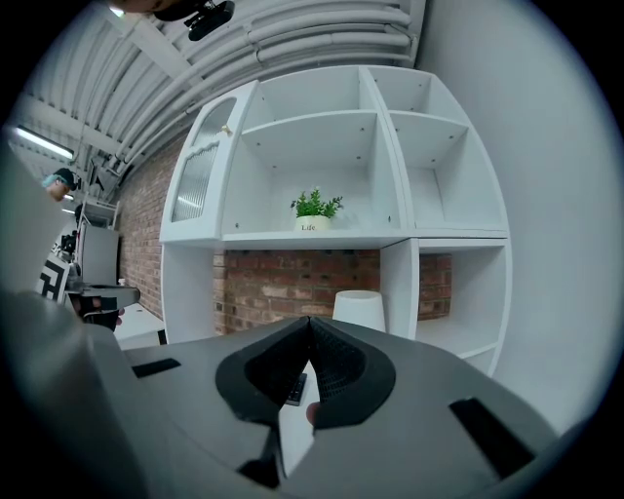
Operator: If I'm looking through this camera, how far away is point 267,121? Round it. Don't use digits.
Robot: Forty-eight centimetres.
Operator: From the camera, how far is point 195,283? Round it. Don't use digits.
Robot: Forty-nine centimetres.
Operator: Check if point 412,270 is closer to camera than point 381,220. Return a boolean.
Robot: True
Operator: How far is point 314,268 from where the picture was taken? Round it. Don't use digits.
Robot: Fifty-seven centimetres.
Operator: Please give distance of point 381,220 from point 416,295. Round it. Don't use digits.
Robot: Twenty-one centimetres.
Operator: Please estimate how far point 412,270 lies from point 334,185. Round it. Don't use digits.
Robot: Forty-one centimetres.
